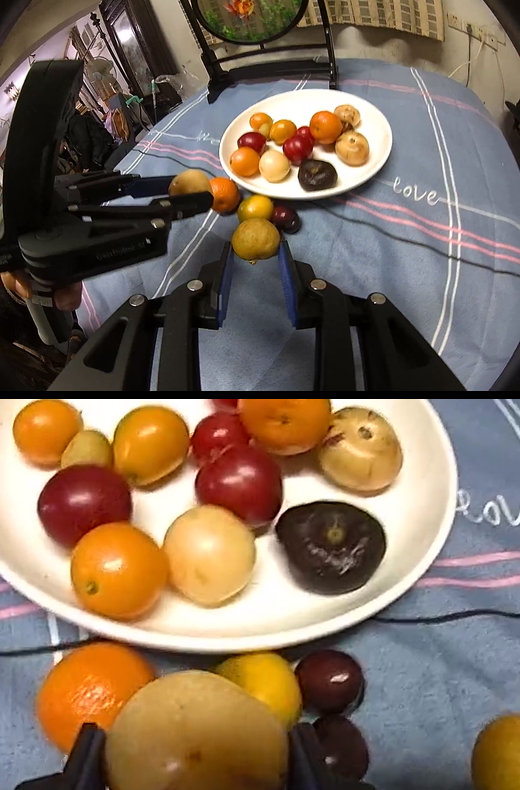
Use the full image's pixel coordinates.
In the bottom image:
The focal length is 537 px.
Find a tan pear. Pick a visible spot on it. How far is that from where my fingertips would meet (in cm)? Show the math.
Where the fingertips would meet: at (192, 737), depth ≈ 13.1 cm
Tan pear: at (197, 757), depth ≈ 10.2 cm
Forward = object depth − fingertip depth = 10.2 − 13.1 = -2.9 cm
Right of the fingertips ≈ 0.1 cm
Down from the fingertips ≈ -0.3 cm
Straight-line distance = √(forward² + right² + down²) = √((-2.9)² + 0.1² + (-0.3)²) = 2.9 cm
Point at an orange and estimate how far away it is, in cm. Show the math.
Position in the image: (90, 695)
Opposite edges: (44, 738), (126, 646)
Size in the image = √((126 − 44)² + (738 − 646)²) = 123 px
Real size ≈ 4.4 cm
Depth = focal length × real size / size in the image = 537 × 4.4 / 123 = 19.2 cm
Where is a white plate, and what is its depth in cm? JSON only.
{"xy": [421, 498], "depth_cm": 24.9}
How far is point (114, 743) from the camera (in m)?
0.111
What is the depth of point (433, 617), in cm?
23.5
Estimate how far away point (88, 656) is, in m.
0.184
